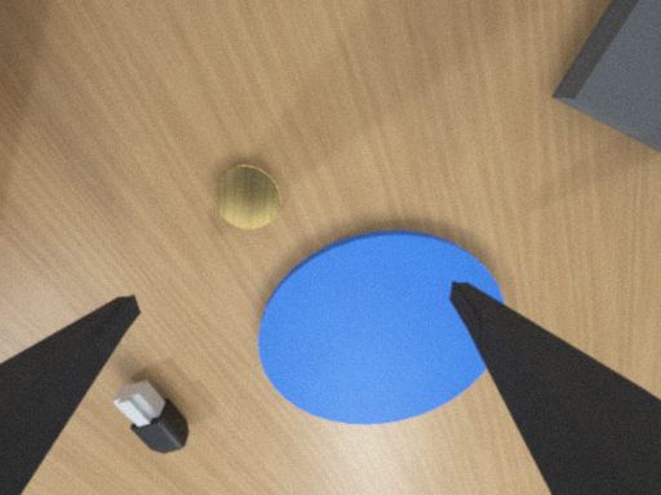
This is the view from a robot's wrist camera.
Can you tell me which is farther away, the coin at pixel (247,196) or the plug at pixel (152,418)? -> The plug sits farther back.
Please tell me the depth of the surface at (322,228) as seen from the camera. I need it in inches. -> About 4.4 inches.
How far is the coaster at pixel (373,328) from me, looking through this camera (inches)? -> 5.1 inches.
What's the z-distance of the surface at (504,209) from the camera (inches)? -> I'd estimate 4.5 inches.
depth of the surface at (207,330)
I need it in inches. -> The depth is 5.1 inches.
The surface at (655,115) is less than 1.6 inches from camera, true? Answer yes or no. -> No
